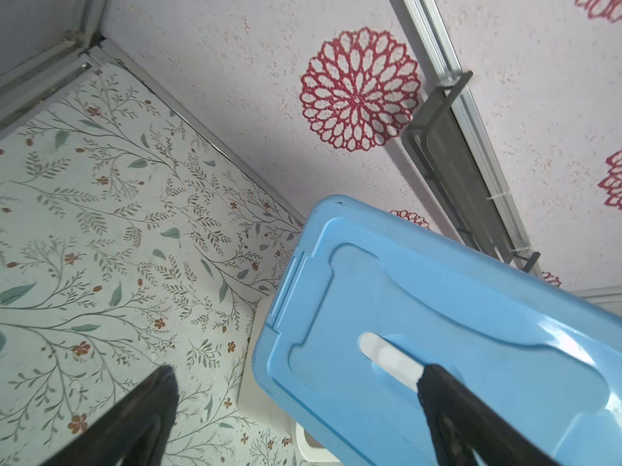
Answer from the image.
[request] what depth is point column 390, row 252 at
Round it. Spell it out.
[reply] Twenty-five centimetres
[request] Looking at this photo, what's the depth of point column 561, row 259? Round it. Spell it out.
[reply] Sixty-nine centimetres
[request] Work out whether point column 310, row 447 or point column 428, row 129 is the more distant one.
[reply] Point column 428, row 129
[request] Work out whether point column 541, row 286 or point column 7, row 389 is the more distant one.
[reply] Point column 7, row 389
